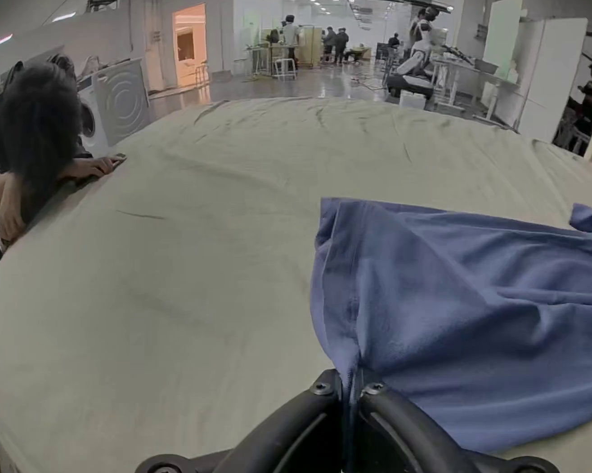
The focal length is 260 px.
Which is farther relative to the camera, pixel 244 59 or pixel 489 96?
pixel 244 59

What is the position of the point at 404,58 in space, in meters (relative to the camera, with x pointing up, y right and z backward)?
(2.817, 1.493, -3.108)

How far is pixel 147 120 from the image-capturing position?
7.004 feet

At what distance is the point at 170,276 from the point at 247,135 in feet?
1.36

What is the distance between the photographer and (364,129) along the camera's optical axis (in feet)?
1.90

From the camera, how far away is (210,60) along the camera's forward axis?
5555 mm

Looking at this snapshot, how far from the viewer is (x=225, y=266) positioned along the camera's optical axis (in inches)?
10.43

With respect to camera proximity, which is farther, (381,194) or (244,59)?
(244,59)

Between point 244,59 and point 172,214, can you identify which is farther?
point 244,59

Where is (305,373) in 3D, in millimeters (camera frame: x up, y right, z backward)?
(-102, 4, -174)

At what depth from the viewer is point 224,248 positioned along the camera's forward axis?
0.29 m

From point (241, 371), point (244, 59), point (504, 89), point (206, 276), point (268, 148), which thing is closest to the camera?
point (241, 371)

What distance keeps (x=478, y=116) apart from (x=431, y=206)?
12.891 ft

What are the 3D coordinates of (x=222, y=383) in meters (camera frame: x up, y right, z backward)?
(-0.110, -0.062, -0.172)

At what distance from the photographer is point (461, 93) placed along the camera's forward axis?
3.91m

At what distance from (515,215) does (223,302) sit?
435 millimetres

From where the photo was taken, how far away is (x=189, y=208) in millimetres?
354

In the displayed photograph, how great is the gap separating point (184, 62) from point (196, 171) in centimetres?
736.4

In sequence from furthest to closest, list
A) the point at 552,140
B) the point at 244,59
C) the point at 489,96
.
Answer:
the point at 244,59
the point at 489,96
the point at 552,140

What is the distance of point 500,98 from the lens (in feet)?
9.02

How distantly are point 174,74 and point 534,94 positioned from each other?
7504 mm

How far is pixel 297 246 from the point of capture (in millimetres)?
279

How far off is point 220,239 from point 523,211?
47.3 centimetres
